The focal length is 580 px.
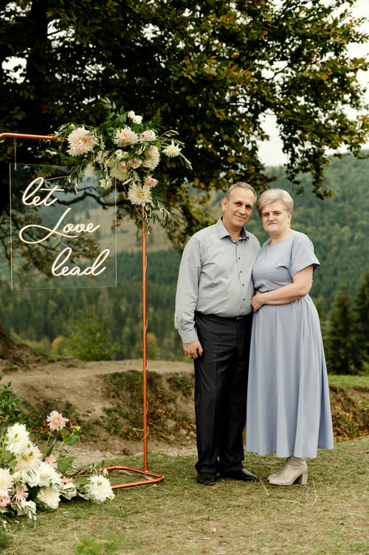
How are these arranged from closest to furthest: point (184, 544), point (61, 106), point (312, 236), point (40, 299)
point (184, 544) → point (61, 106) → point (40, 299) → point (312, 236)

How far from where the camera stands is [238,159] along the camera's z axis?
325 inches

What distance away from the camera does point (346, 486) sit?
14.1ft

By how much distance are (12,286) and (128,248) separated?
16109mm

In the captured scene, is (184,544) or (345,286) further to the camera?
(345,286)

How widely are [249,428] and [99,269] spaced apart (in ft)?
5.71

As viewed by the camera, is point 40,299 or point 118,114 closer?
point 118,114

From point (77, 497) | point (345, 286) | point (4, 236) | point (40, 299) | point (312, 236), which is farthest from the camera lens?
point (312, 236)

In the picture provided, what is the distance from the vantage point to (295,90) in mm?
8234

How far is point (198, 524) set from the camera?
3523 millimetres

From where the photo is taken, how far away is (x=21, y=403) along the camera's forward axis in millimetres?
7367

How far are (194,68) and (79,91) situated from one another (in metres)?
1.62

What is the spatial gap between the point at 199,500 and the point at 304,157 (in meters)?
6.44

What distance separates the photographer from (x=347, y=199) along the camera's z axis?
36656mm

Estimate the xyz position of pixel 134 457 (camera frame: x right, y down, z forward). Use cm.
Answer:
(-50, 178, 577)

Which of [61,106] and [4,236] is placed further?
[4,236]

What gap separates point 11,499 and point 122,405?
173 inches

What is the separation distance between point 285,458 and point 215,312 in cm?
186

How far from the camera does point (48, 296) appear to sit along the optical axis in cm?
1611

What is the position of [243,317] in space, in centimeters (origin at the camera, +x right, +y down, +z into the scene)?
(44, 30, 434)

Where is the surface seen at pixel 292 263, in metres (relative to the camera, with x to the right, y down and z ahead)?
(0.77, -0.10, 4.11)

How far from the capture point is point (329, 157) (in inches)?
365

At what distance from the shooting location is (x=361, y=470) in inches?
187
